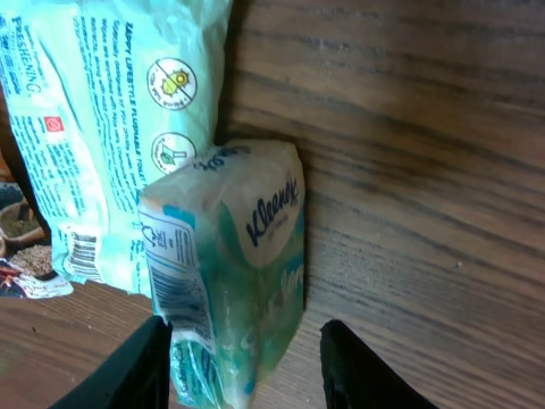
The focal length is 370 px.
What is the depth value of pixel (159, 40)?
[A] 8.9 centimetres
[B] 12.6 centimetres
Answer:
[A] 8.9 centimetres
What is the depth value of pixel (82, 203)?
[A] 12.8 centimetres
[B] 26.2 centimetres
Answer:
[A] 12.8 centimetres
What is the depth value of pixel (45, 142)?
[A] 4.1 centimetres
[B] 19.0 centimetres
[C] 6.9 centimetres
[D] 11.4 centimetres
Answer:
[D] 11.4 centimetres
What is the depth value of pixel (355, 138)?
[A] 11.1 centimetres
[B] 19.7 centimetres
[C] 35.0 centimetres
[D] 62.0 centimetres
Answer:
[A] 11.1 centimetres
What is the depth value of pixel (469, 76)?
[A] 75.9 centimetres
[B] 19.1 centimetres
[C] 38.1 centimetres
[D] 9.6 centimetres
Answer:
[D] 9.6 centimetres
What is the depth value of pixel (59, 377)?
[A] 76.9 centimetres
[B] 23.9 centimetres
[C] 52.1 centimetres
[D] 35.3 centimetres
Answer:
[B] 23.9 centimetres
